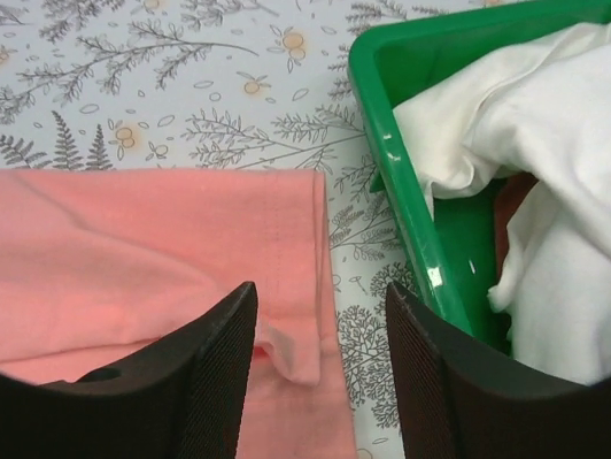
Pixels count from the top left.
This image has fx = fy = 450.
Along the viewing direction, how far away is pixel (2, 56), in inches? 10.8 inches.
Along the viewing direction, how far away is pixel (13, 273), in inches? 8.9 inches.
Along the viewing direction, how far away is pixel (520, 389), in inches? 2.5 inches.
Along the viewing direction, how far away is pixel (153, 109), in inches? 10.5 inches.
